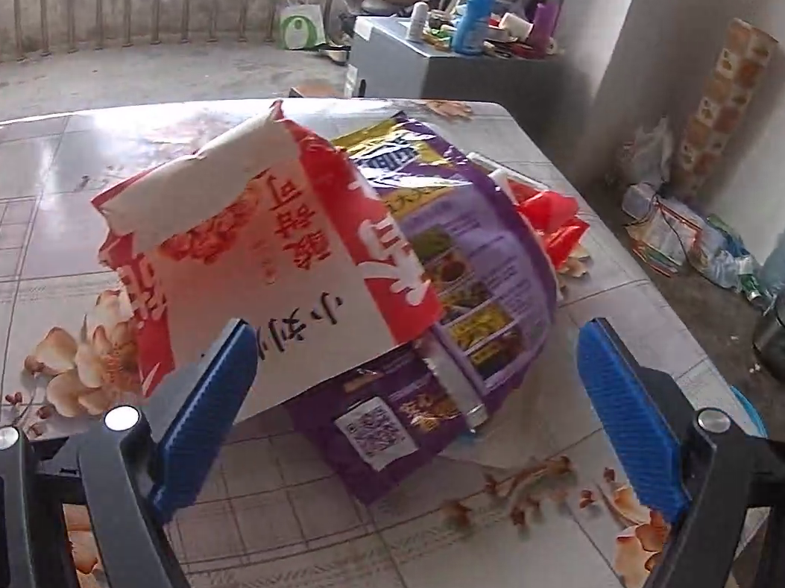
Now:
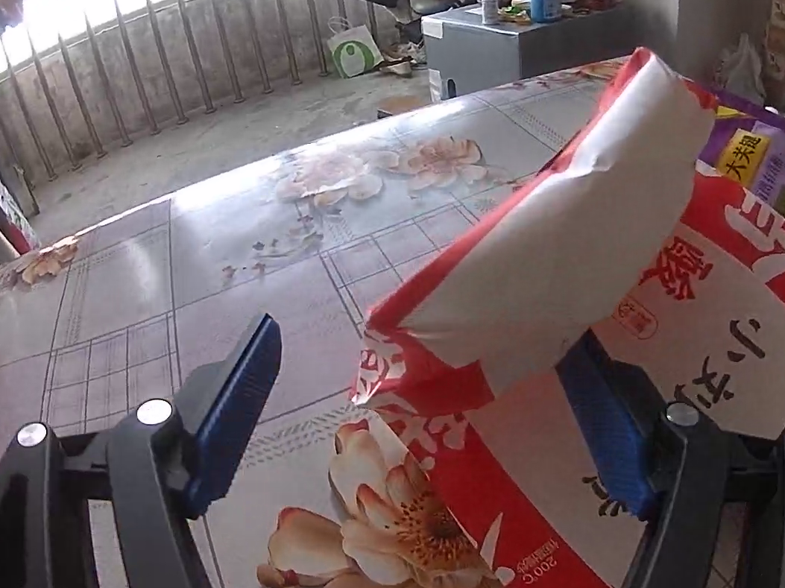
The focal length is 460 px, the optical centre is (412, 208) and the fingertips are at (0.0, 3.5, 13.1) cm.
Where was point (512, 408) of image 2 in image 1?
[179, 298]
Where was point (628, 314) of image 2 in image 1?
[265, 265]
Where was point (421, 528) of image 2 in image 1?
[119, 360]
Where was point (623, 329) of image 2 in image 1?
[258, 273]
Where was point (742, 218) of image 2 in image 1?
[371, 231]
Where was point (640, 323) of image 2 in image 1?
[269, 272]
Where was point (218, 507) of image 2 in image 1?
[20, 321]
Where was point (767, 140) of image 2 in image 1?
[452, 189]
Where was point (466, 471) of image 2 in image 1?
[154, 334]
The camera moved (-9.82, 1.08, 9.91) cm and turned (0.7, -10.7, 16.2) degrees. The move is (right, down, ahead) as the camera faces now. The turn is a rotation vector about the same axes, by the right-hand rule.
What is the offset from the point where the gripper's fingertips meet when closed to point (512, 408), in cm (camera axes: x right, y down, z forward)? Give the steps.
Match in image 1: (179, 298)
Lens distortion: too large to triangulate
Depth by eye ≈ 15.0 cm
Right of the camera ≈ 3.6 cm
Down from the camera ≈ 7.1 cm
Offset = (right, down, depth) - fingertips = (3.6, 7.1, 15.0) - (0.0, 3.5, 13.1) = (3.6, 3.6, 1.9) cm
Between the fingers? no
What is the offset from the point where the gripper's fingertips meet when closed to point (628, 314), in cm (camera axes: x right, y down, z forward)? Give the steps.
Match in image 1: (265, 265)
Lens distortion: too large to triangulate
Depth by eye ≈ 14.3 cm
Right of the camera ≈ 7.4 cm
Down from the camera ≈ 3.7 cm
Offset = (right, down, depth) - fingertips = (7.4, 3.7, 14.3) - (0.0, 3.5, 13.1) = (7.4, 0.2, 1.2) cm
Between the fingers? no
